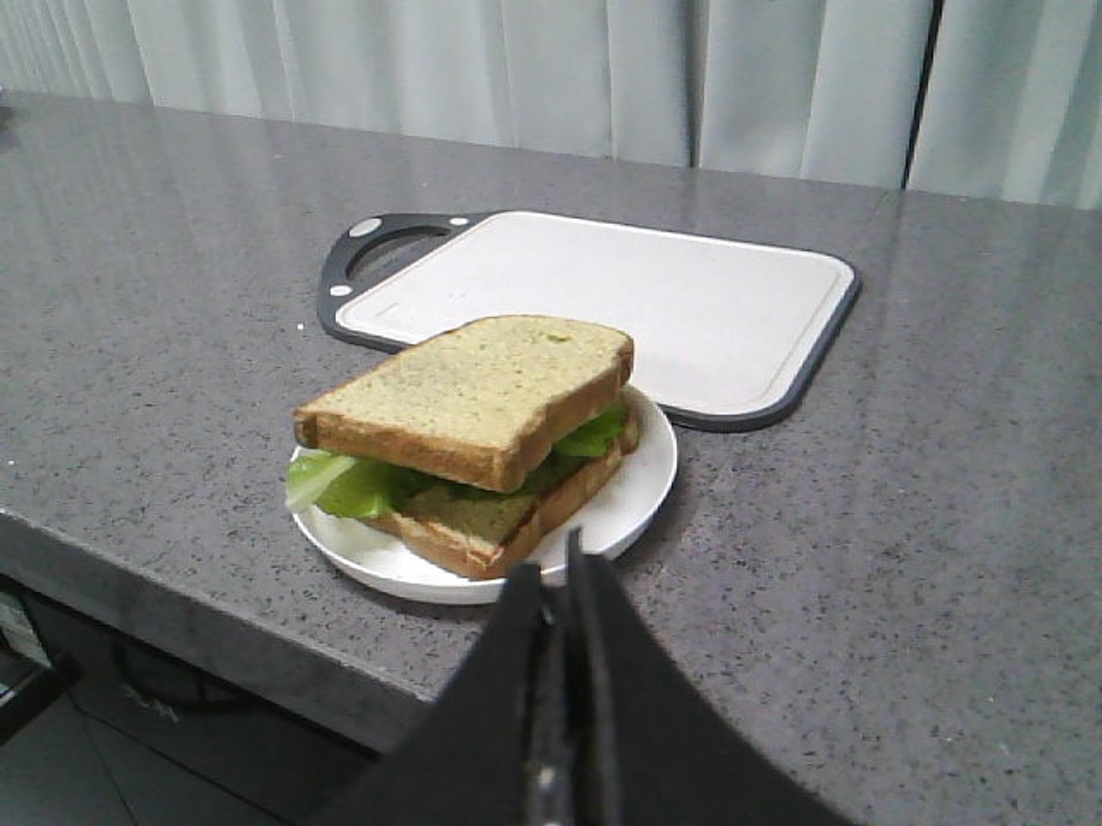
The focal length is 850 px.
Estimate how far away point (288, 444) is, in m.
0.45
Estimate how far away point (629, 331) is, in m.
0.53
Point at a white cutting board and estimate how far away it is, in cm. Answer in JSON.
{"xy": [732, 322], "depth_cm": 53.1}
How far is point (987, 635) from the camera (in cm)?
32.1
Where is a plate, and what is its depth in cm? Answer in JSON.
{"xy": [617, 515], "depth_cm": 37.9}
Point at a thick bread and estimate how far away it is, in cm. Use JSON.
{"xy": [472, 405], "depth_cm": 34.7}
